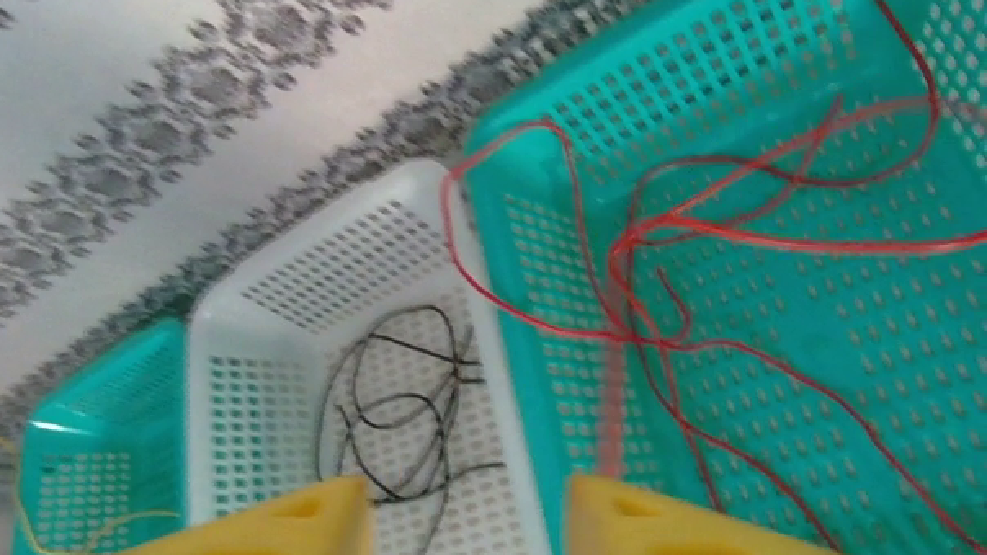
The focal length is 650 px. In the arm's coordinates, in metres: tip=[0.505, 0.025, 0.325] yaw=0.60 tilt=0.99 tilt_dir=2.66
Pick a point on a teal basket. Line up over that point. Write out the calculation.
Teal basket: at (734, 62)
Where the gripper would land: (814, 516)
Error right in the image ≈ 0.014 m (as if seen from straight overhead; perspective puts the point's pixel left of the landing spot)
Error up in the image ≈ 0.236 m
Image right, in the arm's axes = (cos(yaw), sin(yaw)) = (cos(0.60), sin(0.60)) = (0.825, 0.565)
Image up, in the arm's axes = (-sin(yaw), cos(yaw)) = (-0.565, 0.825)
Move = error right × image right + error up × image up = 0.014 × (0.825, 0.565) + 0.236 × (-0.565, 0.825) = (-0.122, 0.203) m
Target = tip + move = (0.505, 0.025) + (-0.122, 0.203) = (0.383, 0.228) m
Length of the move = √((-0.122)² + 0.203²) = 0.237 m
Lined up already (within 0.02 m)? 0.237 ≥ 0.02, so no
